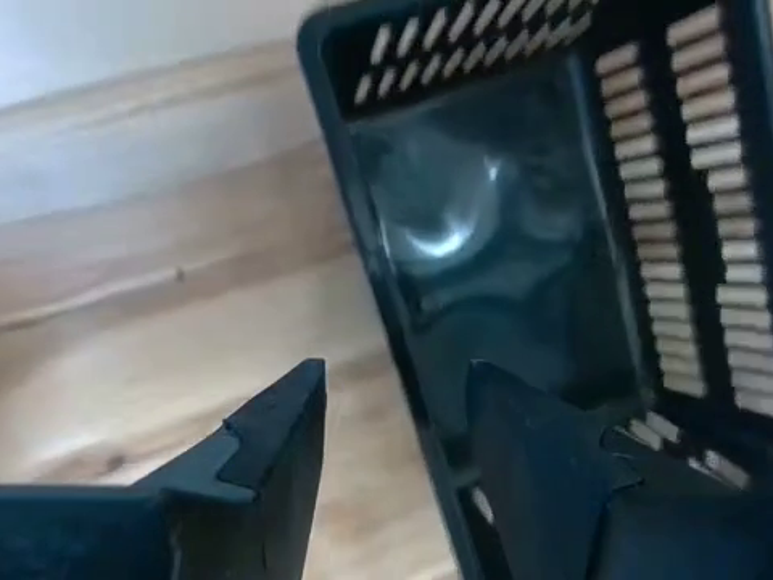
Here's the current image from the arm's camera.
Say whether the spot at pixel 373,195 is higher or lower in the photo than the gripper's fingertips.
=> higher
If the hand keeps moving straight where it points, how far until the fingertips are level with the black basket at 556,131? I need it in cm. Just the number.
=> 8.7
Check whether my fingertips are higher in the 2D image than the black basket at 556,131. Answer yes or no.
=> no
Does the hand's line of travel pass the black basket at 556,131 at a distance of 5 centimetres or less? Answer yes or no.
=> no
